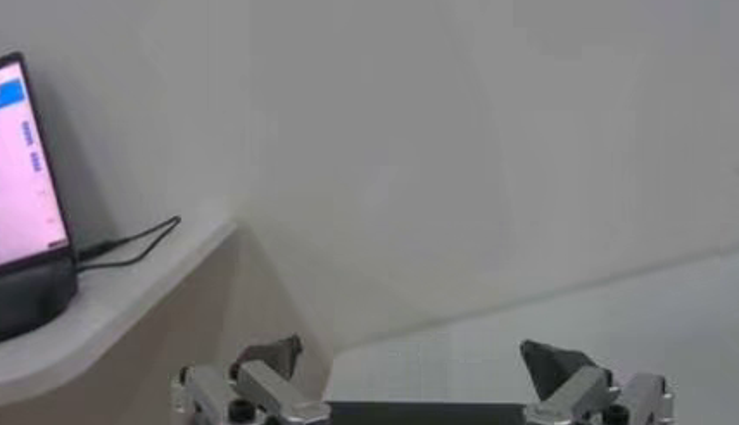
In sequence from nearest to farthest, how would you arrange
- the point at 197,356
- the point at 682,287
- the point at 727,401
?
the point at 727,401 → the point at 682,287 → the point at 197,356

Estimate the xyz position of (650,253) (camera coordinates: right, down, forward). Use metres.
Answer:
(0.325, 0.047, 0.643)

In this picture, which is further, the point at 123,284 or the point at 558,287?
the point at 558,287

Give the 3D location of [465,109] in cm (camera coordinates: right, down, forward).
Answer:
(10.7, -11.4, 62.6)

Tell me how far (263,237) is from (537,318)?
338 mm

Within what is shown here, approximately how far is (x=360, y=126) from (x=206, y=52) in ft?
0.631

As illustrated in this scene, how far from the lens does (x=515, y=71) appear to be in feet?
1.995

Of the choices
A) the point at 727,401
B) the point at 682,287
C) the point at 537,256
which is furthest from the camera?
the point at 537,256

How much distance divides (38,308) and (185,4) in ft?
1.165

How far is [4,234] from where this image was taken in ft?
2.203

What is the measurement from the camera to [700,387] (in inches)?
17.73

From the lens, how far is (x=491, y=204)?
2.140 feet

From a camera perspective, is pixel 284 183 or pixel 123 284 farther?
pixel 284 183

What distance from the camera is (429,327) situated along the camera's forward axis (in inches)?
27.60

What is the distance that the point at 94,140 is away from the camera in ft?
2.281

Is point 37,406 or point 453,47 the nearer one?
point 453,47

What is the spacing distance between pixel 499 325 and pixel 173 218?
0.412 metres

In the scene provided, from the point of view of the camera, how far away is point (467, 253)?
0.672 meters

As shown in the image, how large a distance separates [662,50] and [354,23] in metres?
0.328

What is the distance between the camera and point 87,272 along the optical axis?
0.609 metres

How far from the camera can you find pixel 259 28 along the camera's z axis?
2.069ft

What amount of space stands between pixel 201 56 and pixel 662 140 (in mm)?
522

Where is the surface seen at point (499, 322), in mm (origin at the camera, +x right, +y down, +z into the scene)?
(151, 126, 652)
